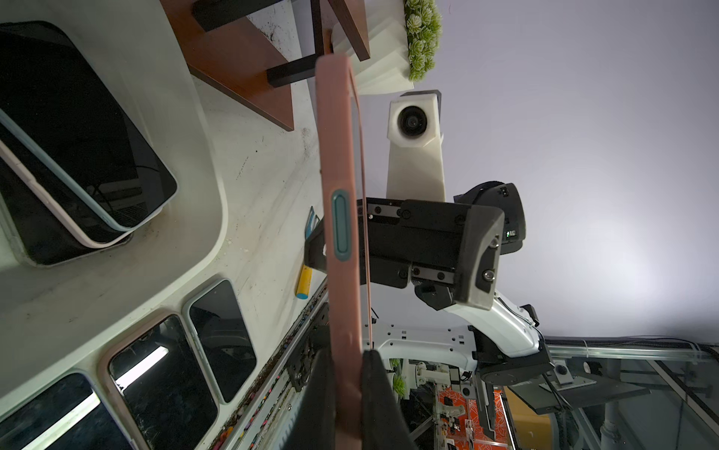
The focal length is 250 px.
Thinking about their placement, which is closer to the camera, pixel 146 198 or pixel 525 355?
pixel 146 198

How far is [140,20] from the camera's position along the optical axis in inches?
9.24

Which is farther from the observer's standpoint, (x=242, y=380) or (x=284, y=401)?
(x=284, y=401)

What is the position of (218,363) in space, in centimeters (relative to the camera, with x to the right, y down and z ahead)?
(-18.1, 17.8, 33.7)

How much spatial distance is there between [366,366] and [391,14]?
43.7 cm

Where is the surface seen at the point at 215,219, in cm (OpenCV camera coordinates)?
(-15.3, -0.2, 28.0)

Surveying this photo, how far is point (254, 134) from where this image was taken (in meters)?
0.47

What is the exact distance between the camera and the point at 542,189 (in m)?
0.62

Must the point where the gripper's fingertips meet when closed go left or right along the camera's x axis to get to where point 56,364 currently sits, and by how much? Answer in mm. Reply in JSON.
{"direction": "left", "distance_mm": 177}

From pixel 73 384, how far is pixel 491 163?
2.506ft

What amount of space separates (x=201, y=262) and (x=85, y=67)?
0.18 metres

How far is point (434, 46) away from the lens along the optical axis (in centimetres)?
38.0

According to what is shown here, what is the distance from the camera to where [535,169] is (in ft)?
2.00

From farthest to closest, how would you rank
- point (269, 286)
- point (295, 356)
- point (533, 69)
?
point (533, 69)
point (295, 356)
point (269, 286)

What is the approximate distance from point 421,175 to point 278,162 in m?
0.40

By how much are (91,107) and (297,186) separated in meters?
0.39

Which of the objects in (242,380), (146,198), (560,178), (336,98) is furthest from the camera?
(560,178)

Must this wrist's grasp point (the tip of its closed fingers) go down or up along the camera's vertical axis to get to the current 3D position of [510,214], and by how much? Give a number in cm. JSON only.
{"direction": "up", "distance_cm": 5.7}

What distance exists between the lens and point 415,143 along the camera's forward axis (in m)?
0.19

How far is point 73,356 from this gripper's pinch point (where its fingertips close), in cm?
18.7

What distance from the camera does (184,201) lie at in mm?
288

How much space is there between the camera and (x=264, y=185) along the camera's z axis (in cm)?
47.6

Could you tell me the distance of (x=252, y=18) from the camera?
48.9cm

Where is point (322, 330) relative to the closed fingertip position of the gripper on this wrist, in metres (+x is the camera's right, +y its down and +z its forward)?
(-0.071, 0.180, 0.477)

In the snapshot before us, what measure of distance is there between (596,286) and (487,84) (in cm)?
55.3

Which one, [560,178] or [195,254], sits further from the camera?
[560,178]

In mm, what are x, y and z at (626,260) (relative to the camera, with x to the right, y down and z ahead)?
(658, 88, 607)
